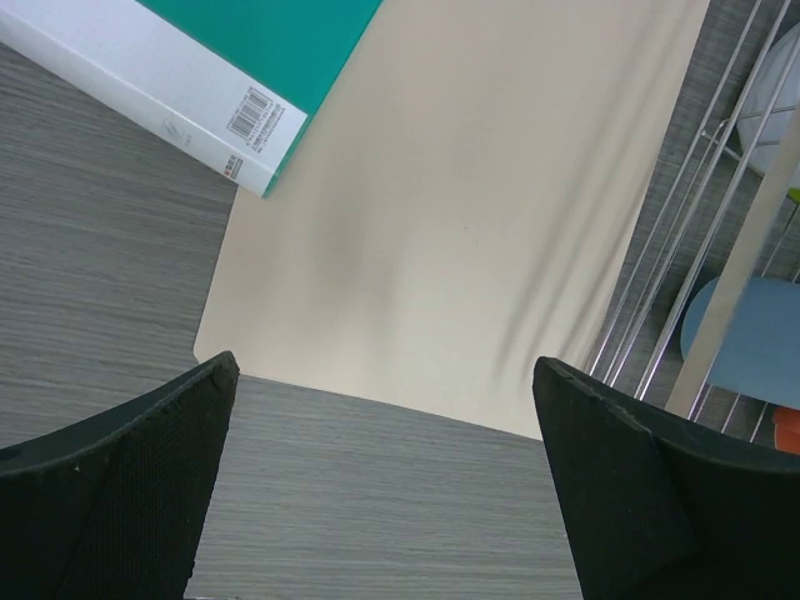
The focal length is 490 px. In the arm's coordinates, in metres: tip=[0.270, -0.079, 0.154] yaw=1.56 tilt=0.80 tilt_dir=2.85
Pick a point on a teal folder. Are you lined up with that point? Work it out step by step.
Teal folder: at (269, 51)
Spot straight below the gripper: (327, 308)
Error right in the image ≈ -0.028 m
Error up in the image ≈ 0.133 m
Image right, in the arm's axes = (cos(yaw), sin(yaw)) = (cos(1.56), sin(1.56)) = (0.011, 1.000)
Image up, in the arm's axes = (-sin(yaw), cos(yaw)) = (-1.000, 0.011)
Move = error right × image right + error up × image up = -0.028 × (0.011, 1.000) + 0.133 × (-1.000, 0.011) = (-0.133, -0.027) m
Goal = tip + move = (0.270, -0.079) + (-0.133, -0.027) = (0.137, -0.106) m
Length of the move = √((-0.133)² + (-0.027)²) = 0.136 m
Lined up (within 0.02 m)? 0.136 ≥ 0.02, so no
